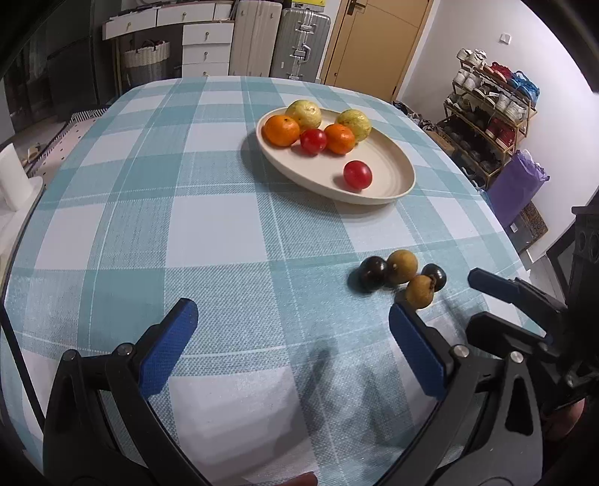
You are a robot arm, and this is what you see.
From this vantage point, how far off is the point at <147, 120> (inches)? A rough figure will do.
10
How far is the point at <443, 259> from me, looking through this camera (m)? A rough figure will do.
0.21
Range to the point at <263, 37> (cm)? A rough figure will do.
111
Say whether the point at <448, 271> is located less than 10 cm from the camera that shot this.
No.
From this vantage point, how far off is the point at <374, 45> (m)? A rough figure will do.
1.59
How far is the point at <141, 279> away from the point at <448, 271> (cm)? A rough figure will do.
28
